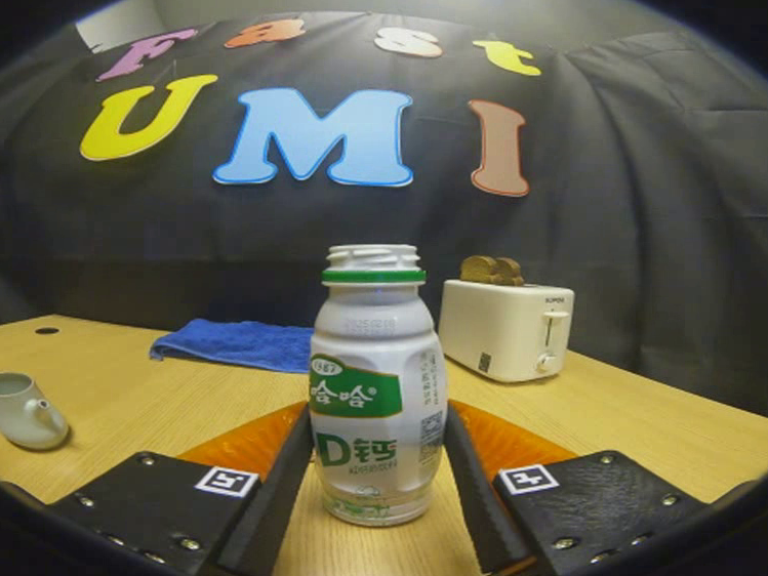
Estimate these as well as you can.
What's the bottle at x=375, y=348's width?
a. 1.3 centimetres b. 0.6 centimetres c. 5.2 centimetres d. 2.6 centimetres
c. 5.2 centimetres
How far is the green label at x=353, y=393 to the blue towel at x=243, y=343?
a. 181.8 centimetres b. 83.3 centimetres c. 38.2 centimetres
c. 38.2 centimetres
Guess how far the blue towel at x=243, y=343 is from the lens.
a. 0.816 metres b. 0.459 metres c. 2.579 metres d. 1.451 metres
b. 0.459 metres
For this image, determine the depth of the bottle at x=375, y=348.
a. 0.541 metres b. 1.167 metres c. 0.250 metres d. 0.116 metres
d. 0.116 metres
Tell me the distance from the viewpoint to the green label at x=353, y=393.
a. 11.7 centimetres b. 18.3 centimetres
a. 11.7 centimetres
